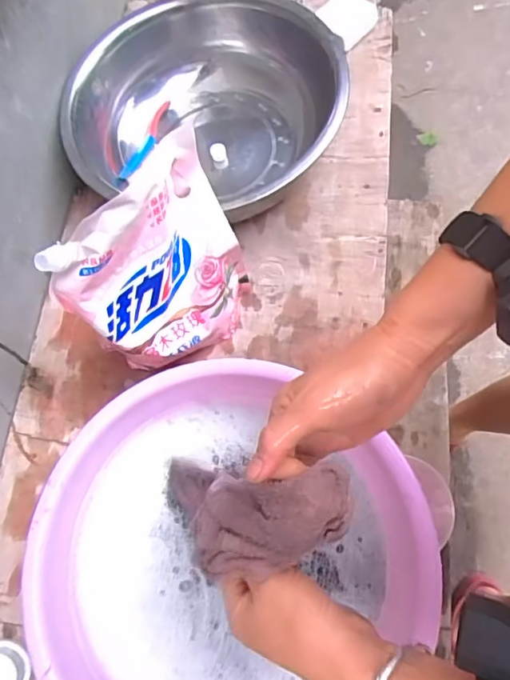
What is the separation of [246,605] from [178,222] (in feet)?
1.276

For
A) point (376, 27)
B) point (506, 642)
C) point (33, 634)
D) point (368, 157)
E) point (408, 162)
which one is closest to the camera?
point (506, 642)

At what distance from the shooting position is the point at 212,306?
617mm

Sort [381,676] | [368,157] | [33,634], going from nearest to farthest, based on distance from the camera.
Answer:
[381,676] < [33,634] < [368,157]

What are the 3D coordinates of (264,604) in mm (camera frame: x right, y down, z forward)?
(6, 166, 338)

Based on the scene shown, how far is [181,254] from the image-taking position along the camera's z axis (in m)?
0.594

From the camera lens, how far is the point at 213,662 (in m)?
0.491

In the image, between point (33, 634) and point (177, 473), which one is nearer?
point (33, 634)

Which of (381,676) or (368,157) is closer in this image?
(381,676)

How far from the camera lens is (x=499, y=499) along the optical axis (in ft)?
3.783

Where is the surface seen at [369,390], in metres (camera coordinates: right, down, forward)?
(0.067, 0.029, 0.314)

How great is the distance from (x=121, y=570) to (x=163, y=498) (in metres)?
0.077

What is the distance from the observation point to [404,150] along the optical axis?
4.939 ft

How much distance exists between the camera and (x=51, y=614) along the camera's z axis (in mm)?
469

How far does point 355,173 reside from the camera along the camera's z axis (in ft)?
2.456

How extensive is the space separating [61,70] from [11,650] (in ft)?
2.275

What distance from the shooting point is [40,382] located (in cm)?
68.0

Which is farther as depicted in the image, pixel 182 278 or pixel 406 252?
pixel 406 252

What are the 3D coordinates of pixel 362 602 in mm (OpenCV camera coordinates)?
(102, 249, 512)

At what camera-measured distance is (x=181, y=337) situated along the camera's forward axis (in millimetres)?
623

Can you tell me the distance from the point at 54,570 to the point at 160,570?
0.096 m

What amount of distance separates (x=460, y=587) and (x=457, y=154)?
1.110 meters

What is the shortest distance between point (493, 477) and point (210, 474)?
2.814ft
